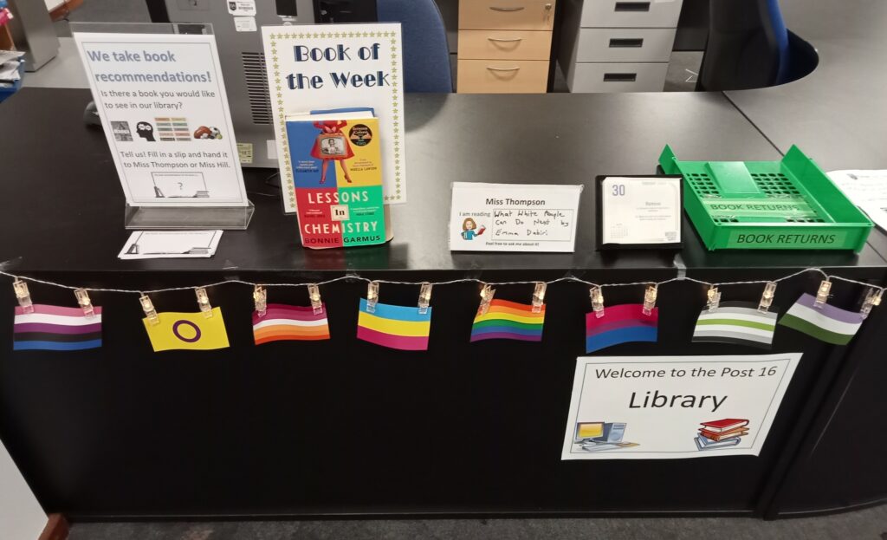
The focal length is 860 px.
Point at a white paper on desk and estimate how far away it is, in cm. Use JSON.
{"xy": [514, 217], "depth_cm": 126.6}
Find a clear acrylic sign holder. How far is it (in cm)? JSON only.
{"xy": [171, 212], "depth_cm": 134.2}
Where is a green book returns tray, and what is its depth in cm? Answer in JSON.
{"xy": [767, 204], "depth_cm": 134.1}
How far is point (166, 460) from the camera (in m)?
1.516
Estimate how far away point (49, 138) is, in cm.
156.2
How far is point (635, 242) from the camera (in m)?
1.281
